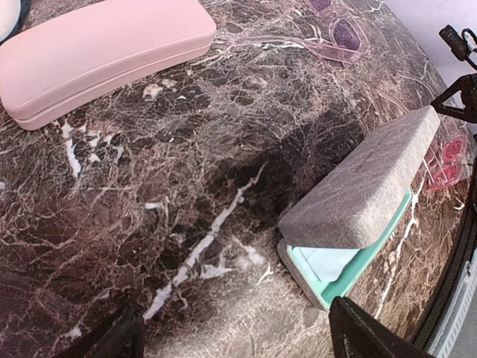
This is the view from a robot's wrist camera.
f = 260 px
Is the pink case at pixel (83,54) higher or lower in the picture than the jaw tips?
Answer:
higher
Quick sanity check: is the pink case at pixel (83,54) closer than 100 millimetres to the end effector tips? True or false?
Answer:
false
